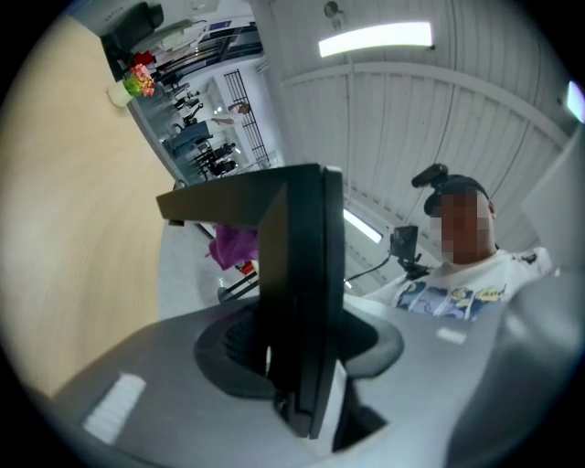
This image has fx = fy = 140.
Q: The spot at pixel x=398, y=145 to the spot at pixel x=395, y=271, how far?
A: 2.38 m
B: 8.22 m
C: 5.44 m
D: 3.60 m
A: A
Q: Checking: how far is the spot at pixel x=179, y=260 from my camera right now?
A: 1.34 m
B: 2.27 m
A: A
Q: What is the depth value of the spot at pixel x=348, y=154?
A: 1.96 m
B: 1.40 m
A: A
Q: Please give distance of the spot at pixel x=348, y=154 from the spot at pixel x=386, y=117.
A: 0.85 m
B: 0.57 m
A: A
